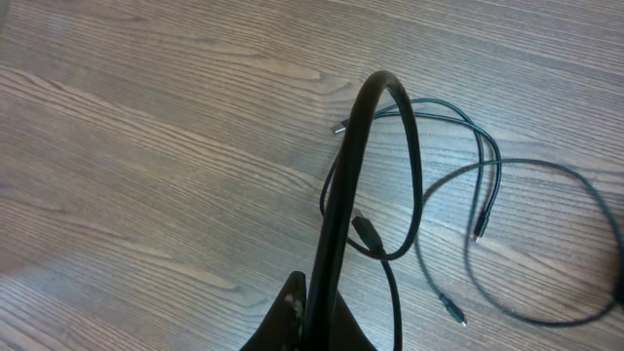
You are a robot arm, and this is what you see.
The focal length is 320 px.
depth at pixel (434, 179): 14.3 in.
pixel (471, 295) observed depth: 14.0 in.
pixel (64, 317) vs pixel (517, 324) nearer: Pixel (517, 324).
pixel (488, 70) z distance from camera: 14.1 in.
